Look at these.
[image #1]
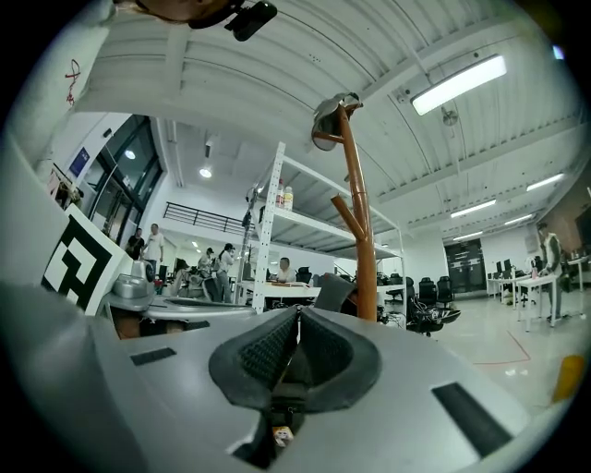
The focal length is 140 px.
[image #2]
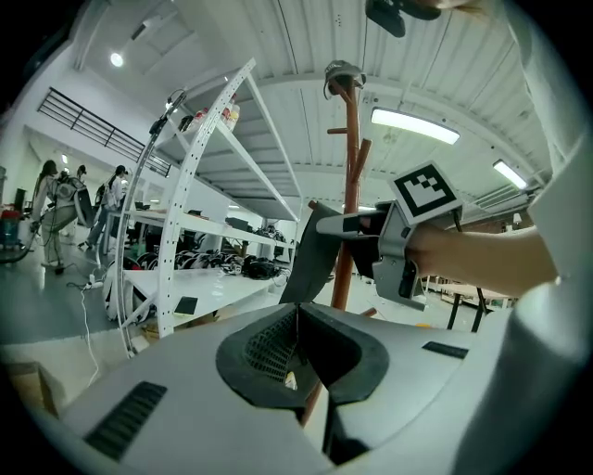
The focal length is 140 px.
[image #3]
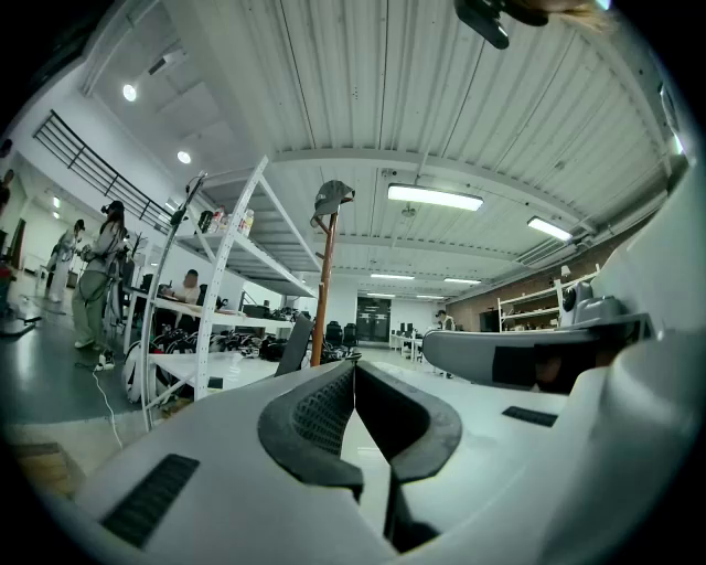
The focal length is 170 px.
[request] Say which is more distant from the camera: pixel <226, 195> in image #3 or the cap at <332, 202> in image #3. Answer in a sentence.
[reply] Of pixel <226, 195> in image #3 and the cap at <332, 202> in image #3, the more remote from the camera is pixel <226, 195> in image #3.
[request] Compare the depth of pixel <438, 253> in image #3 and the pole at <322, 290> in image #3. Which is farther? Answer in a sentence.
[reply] From the camera's viewpoint, the farther of pixel <438, 253> in image #3 and the pole at <322, 290> in image #3 is pixel <438, 253> in image #3.
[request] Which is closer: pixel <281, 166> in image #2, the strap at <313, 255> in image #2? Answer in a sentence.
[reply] Of pixel <281, 166> in image #2 and the strap at <313, 255> in image #2, nearest the camera position is the strap at <313, 255> in image #2.
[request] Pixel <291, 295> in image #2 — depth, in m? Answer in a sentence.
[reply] The distance from the camera to pixel <291, 295> in image #2 is 0.23 metres.
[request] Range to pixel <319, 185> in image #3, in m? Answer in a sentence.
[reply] Relative to the camera, pixel <319, 185> in image #3 sits at a depth of 2.18 metres.
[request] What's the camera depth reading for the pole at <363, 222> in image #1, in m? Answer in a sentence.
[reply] The pole at <363, 222> in image #1 sits 0.23 metres from the camera.
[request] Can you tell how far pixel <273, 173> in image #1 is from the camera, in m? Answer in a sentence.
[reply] In camera coordinates, pixel <273, 173> in image #1 has a depth of 0.79 metres.
